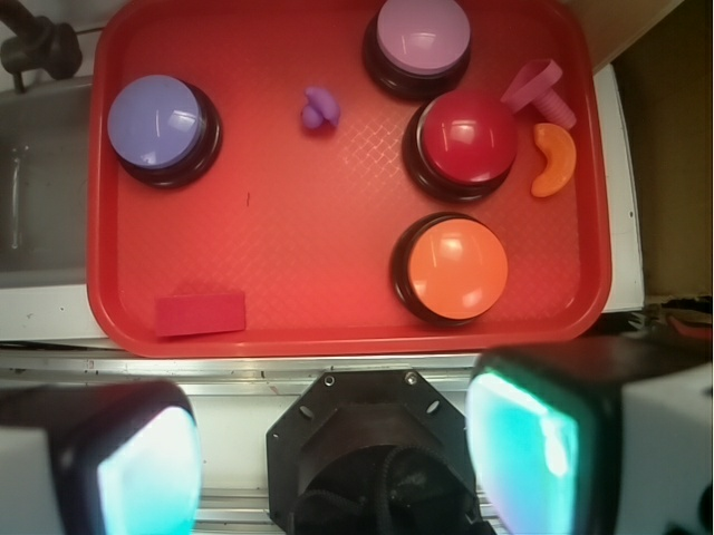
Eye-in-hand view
Operator: What's the distance from my viewpoint to the surface at (534,242)?
Robot: 29.1 cm.
Operator: If I'm looking through this camera, how far away is the surface at (701,236)?
Robot: 25.8 cm.
Operator: Give a pixel on the red tray, and its distance along the optical axis in centimetres.
Robot: (335,323), 28.4 cm
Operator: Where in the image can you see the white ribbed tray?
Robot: Not in the image.
Operator: Give the pixel coordinates of a purple button.
Robot: (157,119)
